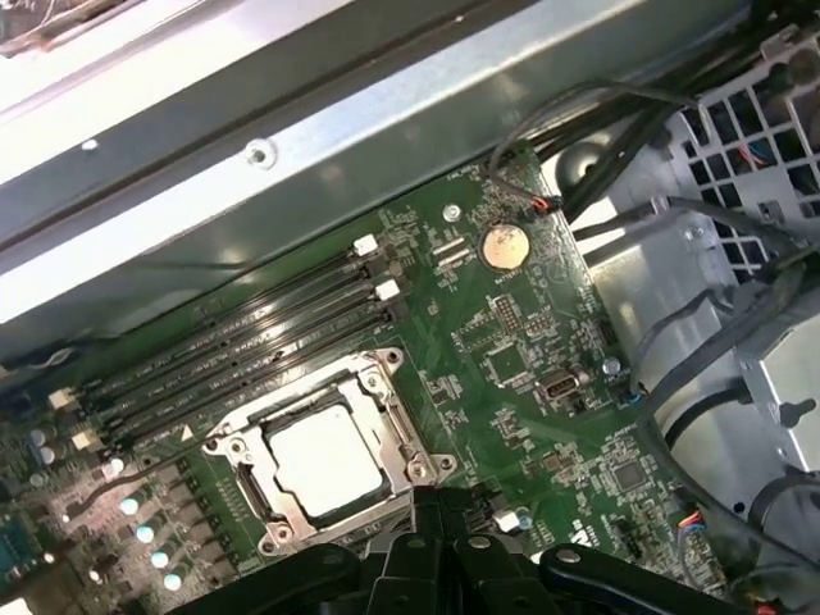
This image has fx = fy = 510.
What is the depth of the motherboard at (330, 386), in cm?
23.9
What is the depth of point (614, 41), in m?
0.149
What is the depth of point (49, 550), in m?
0.235
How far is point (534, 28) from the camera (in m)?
0.077
